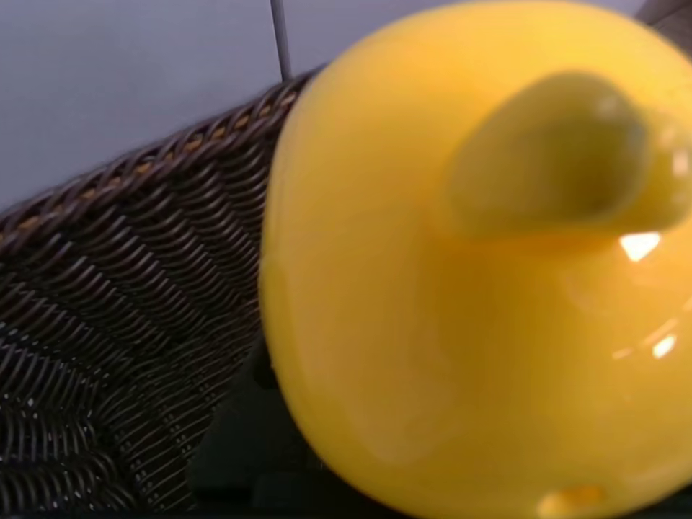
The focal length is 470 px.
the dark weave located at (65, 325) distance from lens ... 202 mm.
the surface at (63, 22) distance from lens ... 137 mm.
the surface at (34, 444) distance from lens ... 194 mm.
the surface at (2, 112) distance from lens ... 145 mm.
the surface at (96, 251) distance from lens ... 182 mm.
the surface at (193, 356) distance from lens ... 243 mm.
